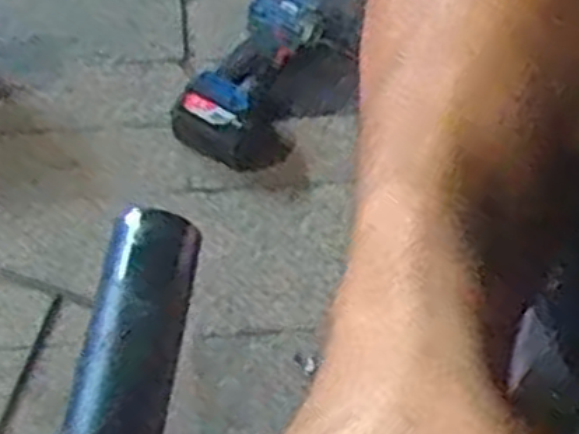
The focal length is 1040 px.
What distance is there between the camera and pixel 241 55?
1.239 meters

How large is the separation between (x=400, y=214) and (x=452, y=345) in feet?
0.126

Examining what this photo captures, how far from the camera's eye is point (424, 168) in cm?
25.1

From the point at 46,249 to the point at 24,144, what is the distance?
129mm

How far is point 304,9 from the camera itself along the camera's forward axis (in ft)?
4.304

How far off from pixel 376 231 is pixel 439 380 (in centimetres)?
4.5

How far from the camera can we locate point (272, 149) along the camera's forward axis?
127.4 centimetres

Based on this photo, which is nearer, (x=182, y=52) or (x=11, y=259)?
(x=11, y=259)

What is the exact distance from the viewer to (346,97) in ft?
4.343

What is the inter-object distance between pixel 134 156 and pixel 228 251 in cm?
16.0

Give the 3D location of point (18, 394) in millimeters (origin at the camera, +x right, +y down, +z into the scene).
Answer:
(-300, 196, 1128)

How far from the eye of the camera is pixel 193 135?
1.195 meters

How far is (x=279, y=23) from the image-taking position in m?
1.284

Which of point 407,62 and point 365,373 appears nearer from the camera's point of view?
point 365,373

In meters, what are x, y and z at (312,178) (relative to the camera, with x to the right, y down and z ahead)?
(0.028, -0.047, 1.275)

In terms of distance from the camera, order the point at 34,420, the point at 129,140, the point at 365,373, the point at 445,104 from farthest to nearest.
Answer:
the point at 129,140 > the point at 34,420 > the point at 445,104 > the point at 365,373

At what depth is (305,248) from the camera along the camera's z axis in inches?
48.65

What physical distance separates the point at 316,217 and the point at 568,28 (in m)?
0.955

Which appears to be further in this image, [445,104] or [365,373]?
[445,104]

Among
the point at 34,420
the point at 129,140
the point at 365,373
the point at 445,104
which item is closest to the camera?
the point at 365,373

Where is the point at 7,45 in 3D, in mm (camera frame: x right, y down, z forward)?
(-335, -204, 1220)

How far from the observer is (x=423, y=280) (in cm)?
22.6

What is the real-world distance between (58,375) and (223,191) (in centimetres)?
29.3
